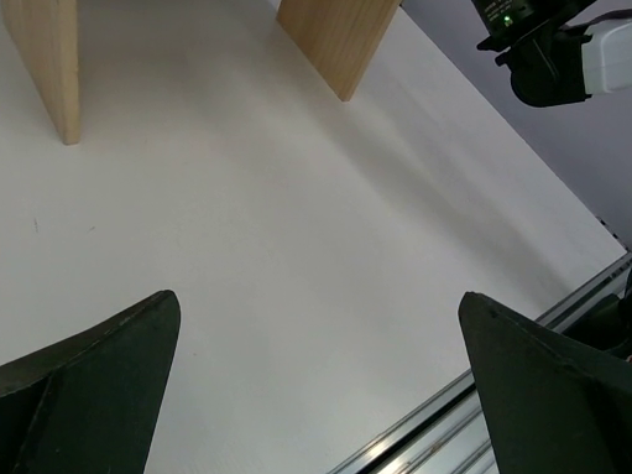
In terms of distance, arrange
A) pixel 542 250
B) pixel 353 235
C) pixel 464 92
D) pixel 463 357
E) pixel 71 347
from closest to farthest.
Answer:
pixel 71 347
pixel 463 357
pixel 353 235
pixel 542 250
pixel 464 92

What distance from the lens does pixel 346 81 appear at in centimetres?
69.9

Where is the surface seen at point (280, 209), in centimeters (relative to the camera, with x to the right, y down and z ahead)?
(-4.0, -3.1, 55.2)

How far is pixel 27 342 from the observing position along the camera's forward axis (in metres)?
0.380

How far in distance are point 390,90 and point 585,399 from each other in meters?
0.754

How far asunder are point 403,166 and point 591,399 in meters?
0.620

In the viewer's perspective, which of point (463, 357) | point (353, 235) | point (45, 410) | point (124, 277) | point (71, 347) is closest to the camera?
point (45, 410)

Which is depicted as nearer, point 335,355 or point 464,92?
point 335,355

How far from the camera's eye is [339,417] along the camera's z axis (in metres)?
0.435

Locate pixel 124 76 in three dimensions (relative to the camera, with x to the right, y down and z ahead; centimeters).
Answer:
(-23.0, -19.3, 58.5)

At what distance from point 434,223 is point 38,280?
0.454 metres

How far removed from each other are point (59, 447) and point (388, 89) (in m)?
0.769

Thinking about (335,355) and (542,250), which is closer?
(335,355)

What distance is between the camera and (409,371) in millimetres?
489

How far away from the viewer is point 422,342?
1.693ft

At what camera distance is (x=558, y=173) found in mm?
892

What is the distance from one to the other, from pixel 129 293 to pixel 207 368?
0.096m

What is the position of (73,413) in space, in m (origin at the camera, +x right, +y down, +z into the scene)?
(-0.043, 0.032, 0.087)

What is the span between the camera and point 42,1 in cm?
41.2

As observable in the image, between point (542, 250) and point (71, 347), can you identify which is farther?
point (542, 250)

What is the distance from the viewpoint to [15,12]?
0.501 metres

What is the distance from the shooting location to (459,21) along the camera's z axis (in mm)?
961

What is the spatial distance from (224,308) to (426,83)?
1.894 ft
